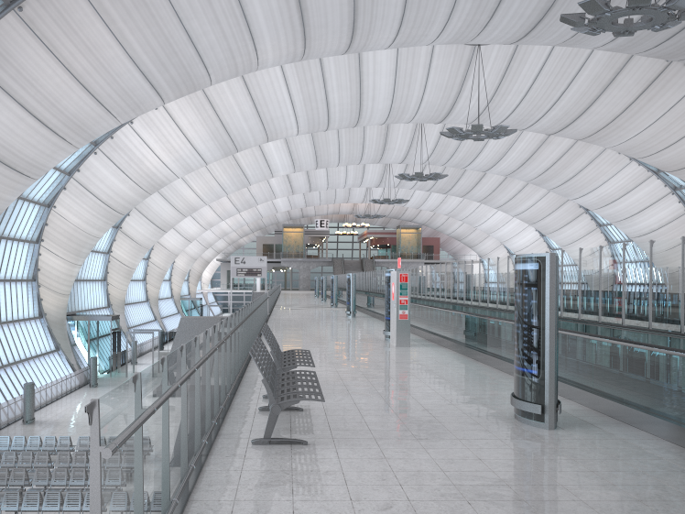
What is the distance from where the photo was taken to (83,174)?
4547 cm

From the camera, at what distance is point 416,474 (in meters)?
6.60

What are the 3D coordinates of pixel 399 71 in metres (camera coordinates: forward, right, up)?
(45.90, 3.18, 10.33)

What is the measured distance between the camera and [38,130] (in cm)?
2992

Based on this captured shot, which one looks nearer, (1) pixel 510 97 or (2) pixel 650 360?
(2) pixel 650 360

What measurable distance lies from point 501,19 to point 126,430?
31.8m

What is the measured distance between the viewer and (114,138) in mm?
44656

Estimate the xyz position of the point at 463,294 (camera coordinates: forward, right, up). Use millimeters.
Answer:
(24813, 3672, -1146)

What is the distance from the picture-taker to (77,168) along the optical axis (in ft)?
147

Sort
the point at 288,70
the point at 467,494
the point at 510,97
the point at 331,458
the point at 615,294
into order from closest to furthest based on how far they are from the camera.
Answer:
the point at 467,494 < the point at 331,458 < the point at 615,294 < the point at 288,70 < the point at 510,97

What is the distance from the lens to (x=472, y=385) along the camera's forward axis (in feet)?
40.6

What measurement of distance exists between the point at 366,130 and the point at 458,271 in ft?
131

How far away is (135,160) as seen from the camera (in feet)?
153

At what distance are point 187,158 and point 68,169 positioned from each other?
7455 mm

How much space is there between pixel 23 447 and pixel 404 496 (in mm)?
25851

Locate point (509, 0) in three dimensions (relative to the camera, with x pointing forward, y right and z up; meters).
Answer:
(31.20, 6.27, 9.65)

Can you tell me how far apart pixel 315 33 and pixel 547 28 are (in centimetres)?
967

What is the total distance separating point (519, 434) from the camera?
8.39m

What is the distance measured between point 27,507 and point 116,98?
52.9 feet

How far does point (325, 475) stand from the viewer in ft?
21.3

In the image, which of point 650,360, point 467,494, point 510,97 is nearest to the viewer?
point 467,494

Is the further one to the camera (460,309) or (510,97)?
(510,97)

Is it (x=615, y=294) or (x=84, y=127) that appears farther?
(x=84, y=127)
